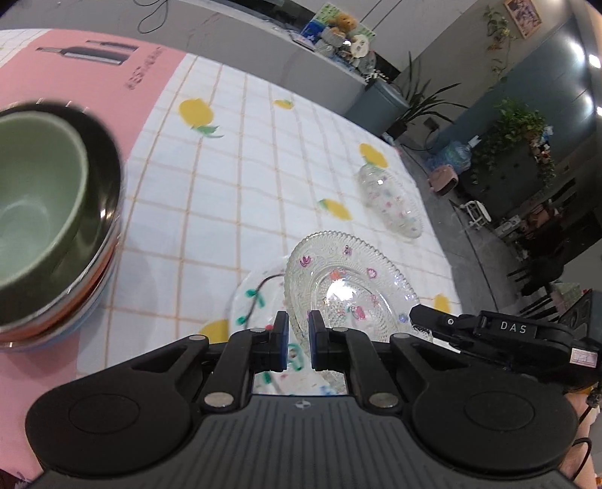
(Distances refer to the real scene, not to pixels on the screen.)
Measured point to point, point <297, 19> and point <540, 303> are 319.3 cm apart.
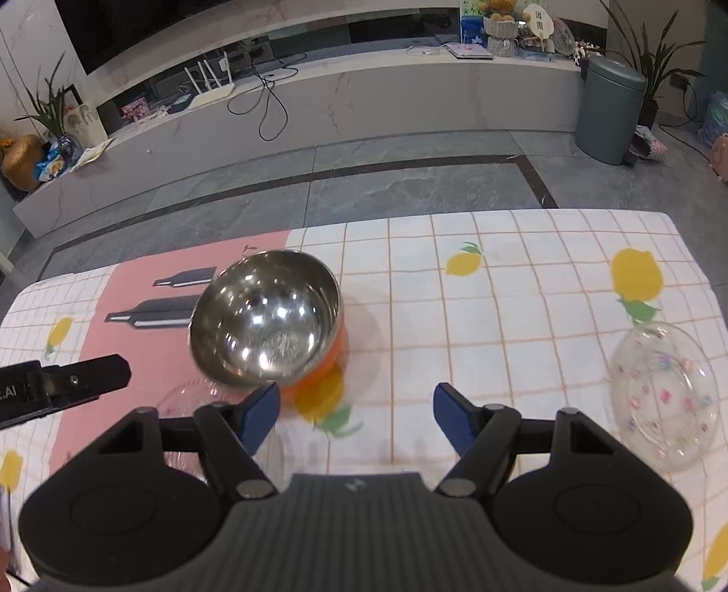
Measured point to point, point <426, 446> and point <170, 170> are 156.1 cm apart.
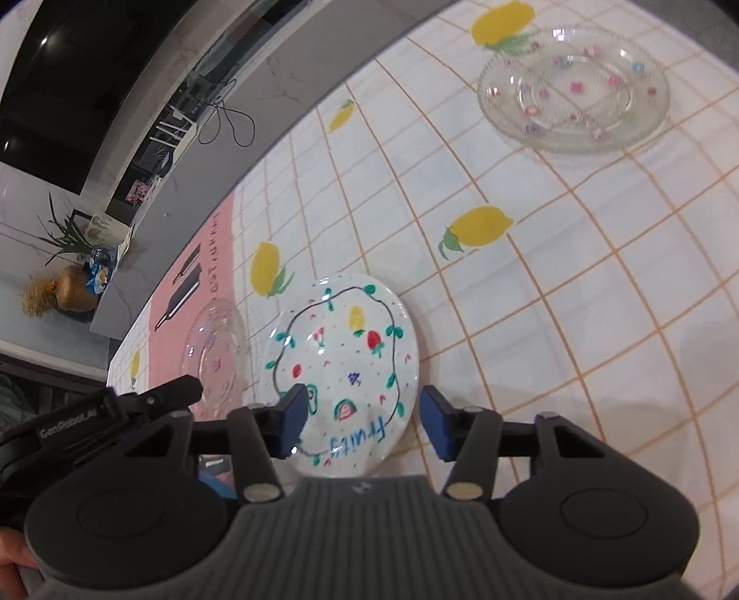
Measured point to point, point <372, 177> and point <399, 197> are 4.4 cm apart.
